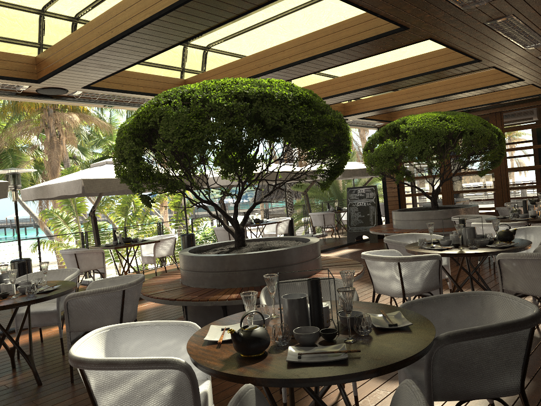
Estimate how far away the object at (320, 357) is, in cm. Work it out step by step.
Endpoints: (286, 357), (348, 354)
Real size ≈ 24.7 cm
Apparent size = sqrt((348 - 286)^2 + (357 - 354)^2) = 62 px
Focal length ≈ 470 px
Depth = focal length * real size / apparent size = 470 * 24.7 / 62 = 187.2 cm
